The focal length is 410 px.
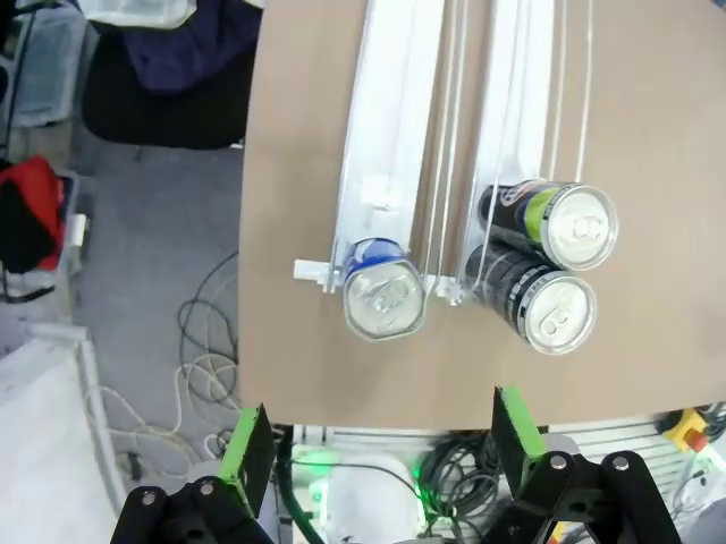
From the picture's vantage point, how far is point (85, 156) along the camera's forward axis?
45.05 inches

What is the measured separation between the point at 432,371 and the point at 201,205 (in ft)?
3.540

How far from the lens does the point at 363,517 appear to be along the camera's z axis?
0.505 metres

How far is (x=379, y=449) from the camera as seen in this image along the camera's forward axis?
58.3cm

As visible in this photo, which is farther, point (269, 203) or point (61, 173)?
point (61, 173)

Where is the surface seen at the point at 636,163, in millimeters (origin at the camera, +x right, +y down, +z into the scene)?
(293, -142, 371)

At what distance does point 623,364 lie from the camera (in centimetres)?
43.4

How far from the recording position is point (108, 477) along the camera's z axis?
4.677 feet

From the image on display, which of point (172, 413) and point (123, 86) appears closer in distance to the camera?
point (123, 86)

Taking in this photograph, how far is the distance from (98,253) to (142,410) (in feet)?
2.055

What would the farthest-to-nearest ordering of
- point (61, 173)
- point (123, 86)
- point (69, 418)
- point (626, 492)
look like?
point (69, 418), point (61, 173), point (123, 86), point (626, 492)

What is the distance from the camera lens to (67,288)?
4.113ft

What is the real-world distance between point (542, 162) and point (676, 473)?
0.818 m

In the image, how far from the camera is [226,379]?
4.505ft

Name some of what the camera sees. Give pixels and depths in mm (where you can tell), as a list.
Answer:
- white-and-clear plastic dispenser rack (387, 113)
- slim blue silver-topped can (385, 297): 241 mm

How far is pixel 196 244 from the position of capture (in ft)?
4.118

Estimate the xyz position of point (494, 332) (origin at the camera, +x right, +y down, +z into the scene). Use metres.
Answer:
(0.126, 0.041, 0.408)

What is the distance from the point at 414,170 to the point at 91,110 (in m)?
0.854
